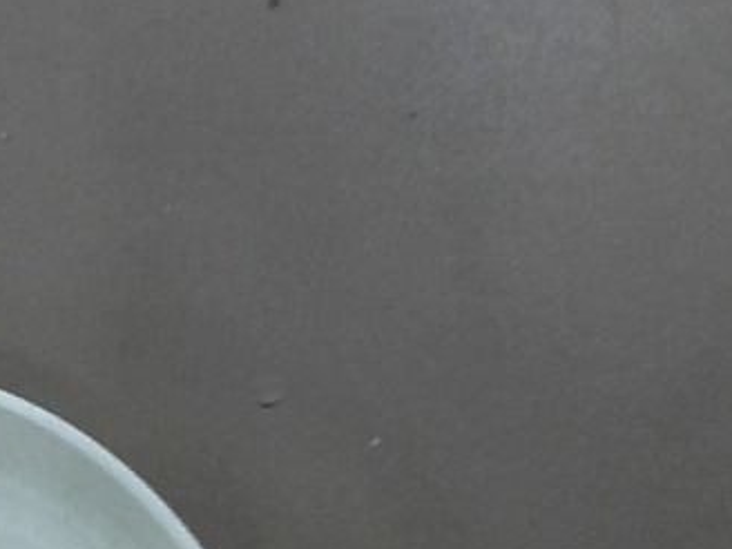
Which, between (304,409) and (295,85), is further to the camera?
(295,85)

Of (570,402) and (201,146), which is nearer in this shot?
(570,402)

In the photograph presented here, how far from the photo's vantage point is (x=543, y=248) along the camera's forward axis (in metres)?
0.22

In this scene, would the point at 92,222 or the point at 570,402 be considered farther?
the point at 92,222

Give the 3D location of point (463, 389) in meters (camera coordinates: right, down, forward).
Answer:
(0.020, 0.024, 0.213)

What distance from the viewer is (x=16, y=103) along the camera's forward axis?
24.4cm

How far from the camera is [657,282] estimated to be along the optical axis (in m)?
0.21

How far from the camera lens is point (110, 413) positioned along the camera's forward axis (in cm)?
22.1

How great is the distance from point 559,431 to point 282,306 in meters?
0.06

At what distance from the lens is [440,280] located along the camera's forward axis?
0.22 m

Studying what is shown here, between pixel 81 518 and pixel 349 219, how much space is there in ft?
0.28

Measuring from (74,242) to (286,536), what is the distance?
83 mm

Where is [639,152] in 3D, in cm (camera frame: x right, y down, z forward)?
(5.6, -2.5, 22.2)

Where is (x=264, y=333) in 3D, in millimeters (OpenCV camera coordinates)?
(-22, 13, 221)

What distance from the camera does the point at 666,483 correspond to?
203 millimetres

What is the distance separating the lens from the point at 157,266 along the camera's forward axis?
0.749 feet

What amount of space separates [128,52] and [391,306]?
0.293 feet

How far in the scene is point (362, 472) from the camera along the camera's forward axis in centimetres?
21.0

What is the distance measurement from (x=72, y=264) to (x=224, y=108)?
50 millimetres

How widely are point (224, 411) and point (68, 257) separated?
0.172ft

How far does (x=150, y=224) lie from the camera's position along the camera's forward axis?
23.2 cm
